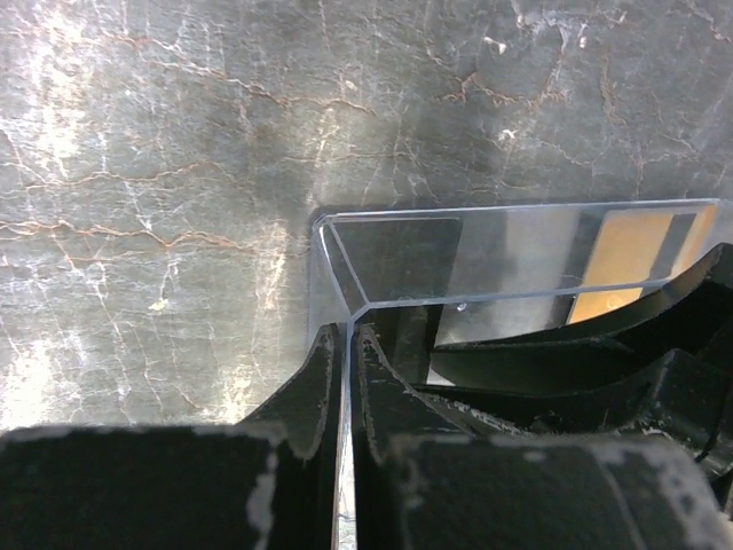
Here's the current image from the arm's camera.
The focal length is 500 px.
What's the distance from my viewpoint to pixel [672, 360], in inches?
~4 in

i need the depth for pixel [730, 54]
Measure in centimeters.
~20 cm

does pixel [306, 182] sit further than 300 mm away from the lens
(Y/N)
N

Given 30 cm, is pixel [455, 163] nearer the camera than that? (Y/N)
Y

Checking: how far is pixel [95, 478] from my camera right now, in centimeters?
~3 cm

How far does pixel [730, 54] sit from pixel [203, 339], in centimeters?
~24 cm

